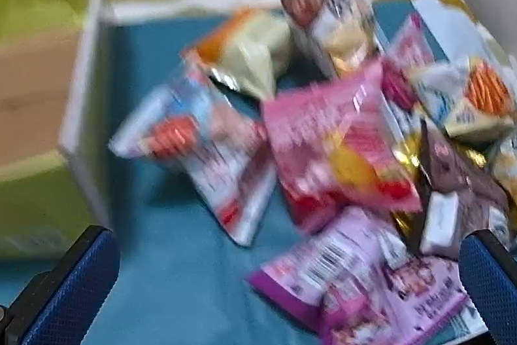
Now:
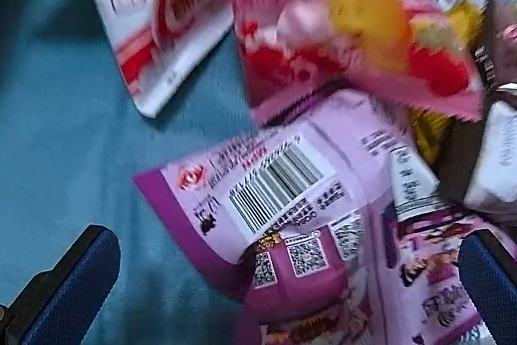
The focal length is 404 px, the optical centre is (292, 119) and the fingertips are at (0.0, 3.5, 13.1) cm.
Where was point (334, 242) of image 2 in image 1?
[360, 282]
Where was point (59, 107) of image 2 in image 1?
[179, 248]
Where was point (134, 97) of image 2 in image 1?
[230, 234]
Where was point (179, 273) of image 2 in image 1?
[281, 326]
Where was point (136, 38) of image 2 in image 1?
[230, 203]
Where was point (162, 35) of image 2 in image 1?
[242, 197]
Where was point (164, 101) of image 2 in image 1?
[251, 234]
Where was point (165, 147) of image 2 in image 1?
[253, 259]
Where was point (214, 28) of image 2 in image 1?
[265, 184]
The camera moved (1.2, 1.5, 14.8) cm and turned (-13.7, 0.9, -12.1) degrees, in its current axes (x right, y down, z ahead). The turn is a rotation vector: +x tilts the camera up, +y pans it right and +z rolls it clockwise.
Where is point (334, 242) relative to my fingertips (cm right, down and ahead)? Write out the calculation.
In image 1: (360, 282)
Lens distortion: too large to triangulate
Depth by eye ≈ 13.9 cm
Right of the camera ≈ 1.5 cm
Down from the camera ≈ 4.4 cm
From the fingertips = (right, down, depth) − fingertips = (1.5, 4.4, 13.9) − (0.0, 3.5, 13.1) = (1.5, 0.9, 0.8) cm
Between the fingers? maybe
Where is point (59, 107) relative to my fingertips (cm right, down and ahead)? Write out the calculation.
In image 1: (179, 248)
Lens distortion: too large to triangulate
Depth by eye ≈ 19.3 cm
Right of the camera ≈ -12.6 cm
Down from the camera ≈ -0.6 cm
From the fingertips = (right, down, depth) − fingertips = (-12.6, -0.6, 19.3) − (0.0, 3.5, 13.1) = (-12.6, -4.1, 6.2) cm
Between the fingers? no
